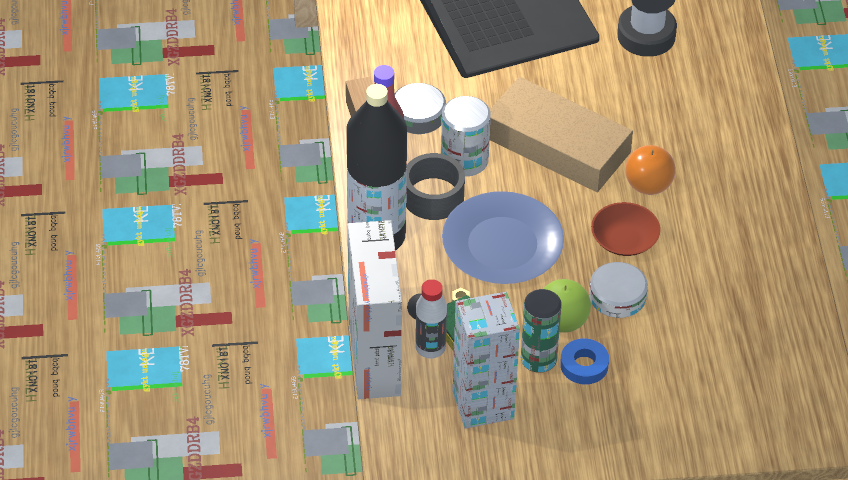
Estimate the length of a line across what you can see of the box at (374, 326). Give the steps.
Physical span: about 25.9 cm
Endpoints: (374, 221), (374, 397)
Span in the image = 397 - 221 = 176 px
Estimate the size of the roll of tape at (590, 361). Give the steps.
Physical span: about 6.8 cm
Endpoints: (561, 358), (608, 364)
Span in the image = sqrt((608 - 561)^2 + (364 - 358)^2) = 47 px
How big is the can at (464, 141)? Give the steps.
Physical span: about 11.1 cm
Endpoints: (463, 168), (467, 96)
Span in the image = sqrt((467 - 463)^2 + (168 - 96)^2) = 72 px
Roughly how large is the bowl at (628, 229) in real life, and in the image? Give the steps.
Physical span: about 10.2 cm
Endpoints: (591, 229), (659, 229)
Span in the image = 659 - 591 = 68 px
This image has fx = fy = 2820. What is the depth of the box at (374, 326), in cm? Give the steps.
Depth = focal length * physical span / span in the image = 2820 * 25.9 / 176 = 415.0 cm
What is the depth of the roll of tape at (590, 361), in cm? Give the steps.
Depth = focal length * physical span / span in the image = 2820 * 6.8 / 47 = 408.0 cm
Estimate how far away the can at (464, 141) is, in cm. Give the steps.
Depth = focal length * physical span / span in the image = 2820 * 11.1 / 72 = 434.8 cm
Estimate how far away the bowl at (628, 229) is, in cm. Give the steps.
Depth = focal length * physical span / span in the image = 2820 * 10.2 / 68 = 423.0 cm
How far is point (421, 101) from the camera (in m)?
4.38
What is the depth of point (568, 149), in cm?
430.1
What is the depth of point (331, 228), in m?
5.09
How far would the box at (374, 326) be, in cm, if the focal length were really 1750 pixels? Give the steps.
Depth = focal length * physical span / span in the image = 1750 * 25.9 / 176 = 257.5 cm
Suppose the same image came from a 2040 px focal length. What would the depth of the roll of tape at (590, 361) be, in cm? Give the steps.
Depth = focal length * physical span / span in the image = 2040 * 6.8 / 47 = 295.1 cm
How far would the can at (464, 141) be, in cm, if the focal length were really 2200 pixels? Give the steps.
Depth = focal length * physical span / span in the image = 2200 * 11.1 / 72 = 339.2 cm
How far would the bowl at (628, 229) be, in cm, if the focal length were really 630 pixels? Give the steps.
Depth = focal length * physical span / span in the image = 630 * 10.2 / 68 = 94.5 cm
